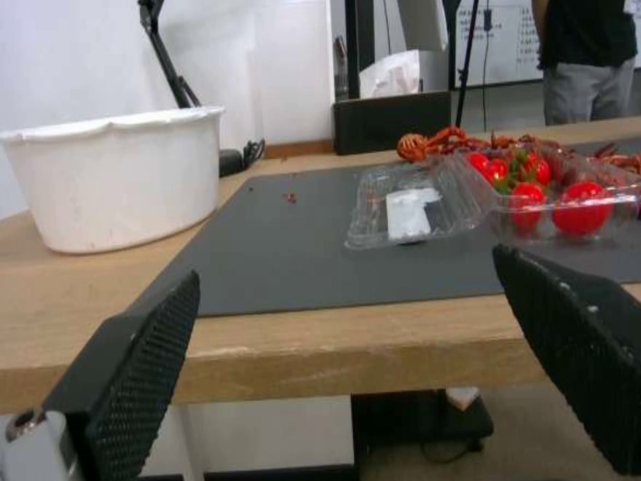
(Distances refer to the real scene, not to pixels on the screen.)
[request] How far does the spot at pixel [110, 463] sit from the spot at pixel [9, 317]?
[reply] 28.2 centimetres
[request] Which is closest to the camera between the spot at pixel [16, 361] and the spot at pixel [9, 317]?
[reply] the spot at pixel [16, 361]
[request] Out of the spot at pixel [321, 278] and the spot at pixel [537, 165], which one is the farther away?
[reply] the spot at pixel [537, 165]
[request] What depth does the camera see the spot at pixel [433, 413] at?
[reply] 112.6 centimetres
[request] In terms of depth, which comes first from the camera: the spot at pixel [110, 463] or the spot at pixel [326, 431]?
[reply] the spot at pixel [110, 463]
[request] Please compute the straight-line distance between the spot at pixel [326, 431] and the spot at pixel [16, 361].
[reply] 85.0 centimetres
